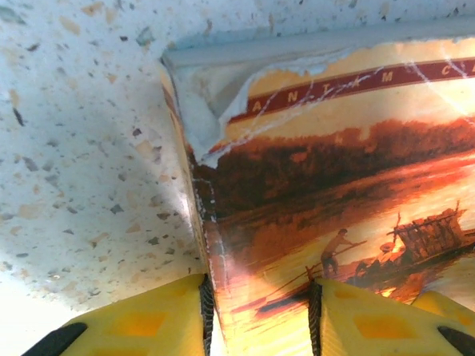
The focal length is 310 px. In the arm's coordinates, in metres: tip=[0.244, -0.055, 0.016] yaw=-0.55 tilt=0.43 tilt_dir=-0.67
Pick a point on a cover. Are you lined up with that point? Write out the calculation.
Cover: pixel (344, 169)
Going straight down, the gripper lands at: (260, 291)
Offset right in the image: about 0.016 m
Offset up in the image: about 0.043 m
Image right, in the arm's axes = (cos(yaw), sin(yaw)) = (cos(-0.55), sin(-0.55)) = (0.853, -0.523)
Image up, in the arm's axes = (-sin(yaw), cos(yaw)) = (0.523, 0.853)
Move = offset right * image right + offset up * image up = 0.016 * (0.853, -0.523) + 0.043 * (0.523, 0.853) = (0.036, 0.028) m
Target = tip + move = (0.244, -0.055) + (0.036, 0.028) = (0.280, -0.027) m
Distance to move = sqrt(0.036^2 + 0.028^2) = 0.046 m
Lined up (within 0.02 m)? 0.046 >= 0.02, so no
